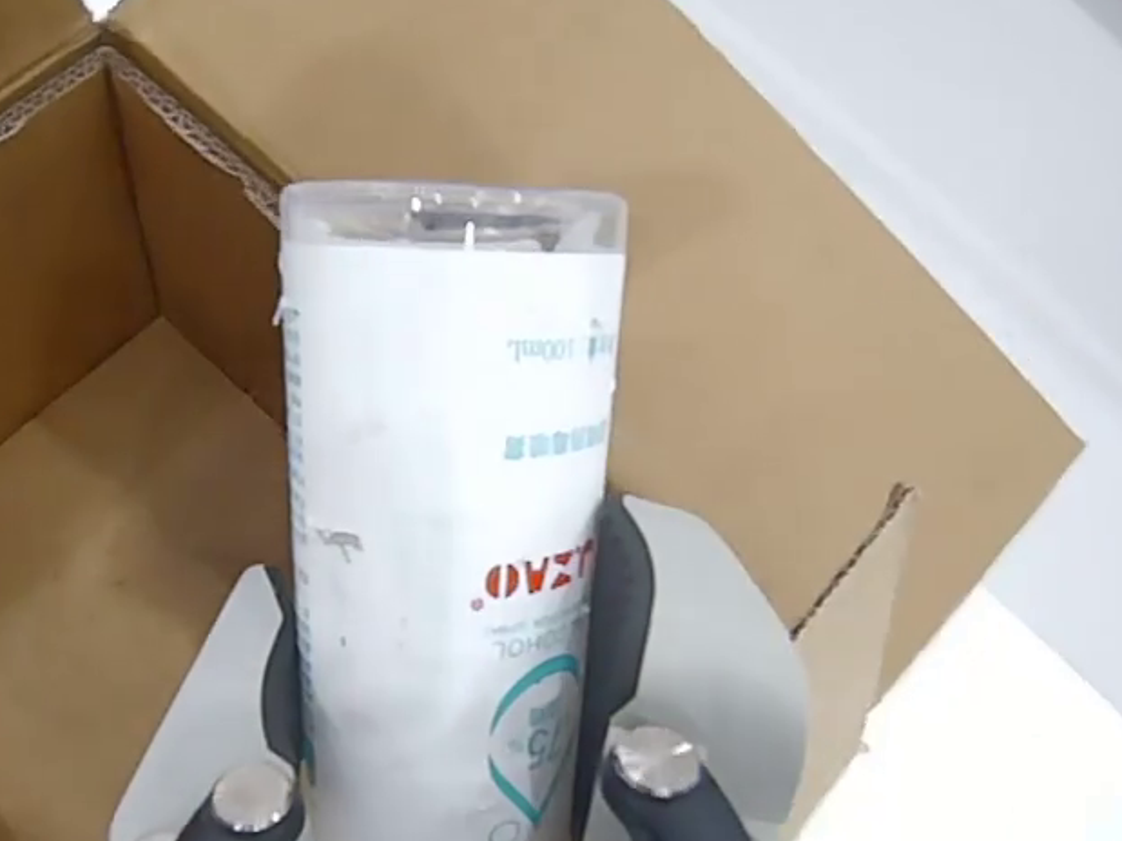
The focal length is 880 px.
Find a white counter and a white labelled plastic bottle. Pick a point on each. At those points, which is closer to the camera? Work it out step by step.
White counter: at (1012, 736), depth ≈ 45.1 cm
White labelled plastic bottle: at (437, 390), depth ≈ 9.4 cm
Depths: 9.4 < 45.1
Closer: white labelled plastic bottle
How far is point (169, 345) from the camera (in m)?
0.39
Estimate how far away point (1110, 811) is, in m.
0.46
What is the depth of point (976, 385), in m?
0.27
